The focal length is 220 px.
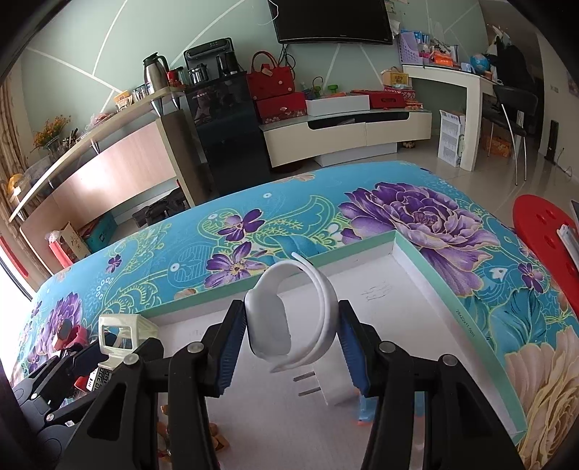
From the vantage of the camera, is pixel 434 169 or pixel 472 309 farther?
pixel 434 169

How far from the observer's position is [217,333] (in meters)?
0.084

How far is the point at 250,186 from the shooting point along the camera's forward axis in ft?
4.037

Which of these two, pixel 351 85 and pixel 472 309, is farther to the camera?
pixel 351 85

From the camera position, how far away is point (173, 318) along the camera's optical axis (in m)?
0.200

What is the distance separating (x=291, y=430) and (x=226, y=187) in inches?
48.84

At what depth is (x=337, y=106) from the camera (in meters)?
1.127

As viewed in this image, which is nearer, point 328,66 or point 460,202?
point 460,202

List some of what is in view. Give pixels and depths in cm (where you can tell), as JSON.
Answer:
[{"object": "white wristband", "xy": [289, 321]}, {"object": "red stool", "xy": [546, 231]}, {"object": "white charger plug", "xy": [325, 387], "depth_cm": 11.8}]

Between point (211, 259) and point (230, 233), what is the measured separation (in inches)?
1.87

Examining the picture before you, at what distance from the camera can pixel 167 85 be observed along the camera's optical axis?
0.783 m

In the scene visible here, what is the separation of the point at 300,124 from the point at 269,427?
128.3 centimetres

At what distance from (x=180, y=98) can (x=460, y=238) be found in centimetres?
145.4

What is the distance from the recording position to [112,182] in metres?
1.074

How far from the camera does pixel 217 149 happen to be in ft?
3.468

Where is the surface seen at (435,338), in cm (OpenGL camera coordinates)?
(12.0, -7.4, -14.2)

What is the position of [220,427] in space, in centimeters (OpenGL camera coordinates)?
(-5.3, -13.7, -12.4)

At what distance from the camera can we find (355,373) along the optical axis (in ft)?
0.240
